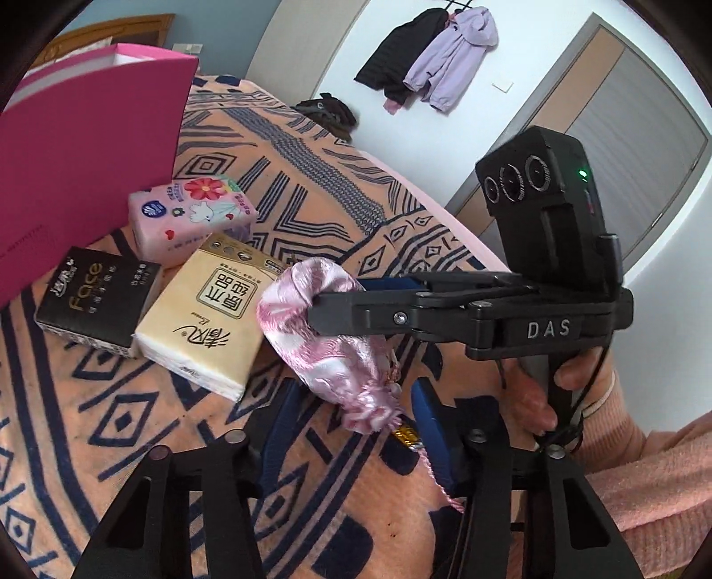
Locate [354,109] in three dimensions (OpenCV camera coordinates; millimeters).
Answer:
(-26, -1238, 1318)

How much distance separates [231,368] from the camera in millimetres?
95

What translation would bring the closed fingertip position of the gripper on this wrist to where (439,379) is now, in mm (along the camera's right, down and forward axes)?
(55, 8, 45)

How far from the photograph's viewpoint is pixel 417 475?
125mm

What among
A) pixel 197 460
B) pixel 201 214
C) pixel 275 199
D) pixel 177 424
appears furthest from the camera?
pixel 275 199

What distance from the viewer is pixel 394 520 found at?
104 mm

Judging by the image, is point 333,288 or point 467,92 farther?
point 467,92

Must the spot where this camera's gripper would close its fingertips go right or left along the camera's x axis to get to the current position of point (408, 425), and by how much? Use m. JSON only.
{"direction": "right", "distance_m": 0.027}

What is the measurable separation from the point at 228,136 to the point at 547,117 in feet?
4.541

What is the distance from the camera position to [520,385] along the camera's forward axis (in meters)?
0.149

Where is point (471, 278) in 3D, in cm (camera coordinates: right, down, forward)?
(7.2, -2.3, 16.5)

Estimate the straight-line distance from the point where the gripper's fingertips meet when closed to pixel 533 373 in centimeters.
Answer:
11.2

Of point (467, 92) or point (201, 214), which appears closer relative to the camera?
point (201, 214)

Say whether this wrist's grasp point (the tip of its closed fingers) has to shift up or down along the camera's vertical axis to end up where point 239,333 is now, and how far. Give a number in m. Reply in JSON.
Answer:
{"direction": "up", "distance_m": 0.027}

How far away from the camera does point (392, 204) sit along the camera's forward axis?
0.303 meters

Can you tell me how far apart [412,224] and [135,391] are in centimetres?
29.2

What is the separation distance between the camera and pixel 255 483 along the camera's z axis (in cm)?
6.1

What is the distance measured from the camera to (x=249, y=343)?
0.105 metres

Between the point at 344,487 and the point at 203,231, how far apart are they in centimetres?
14.7

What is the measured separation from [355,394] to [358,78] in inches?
69.43

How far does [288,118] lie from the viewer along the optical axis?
1.132 ft

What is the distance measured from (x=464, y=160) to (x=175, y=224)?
4.671 ft

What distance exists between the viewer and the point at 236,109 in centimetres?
29.5

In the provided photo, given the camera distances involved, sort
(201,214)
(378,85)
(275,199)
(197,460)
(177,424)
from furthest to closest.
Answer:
(378,85) > (275,199) > (201,214) > (177,424) > (197,460)

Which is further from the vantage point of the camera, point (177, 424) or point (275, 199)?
point (275, 199)

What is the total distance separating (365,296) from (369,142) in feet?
5.331

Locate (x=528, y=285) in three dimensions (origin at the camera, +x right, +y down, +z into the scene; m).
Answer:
(0.096, -0.017, 0.133)
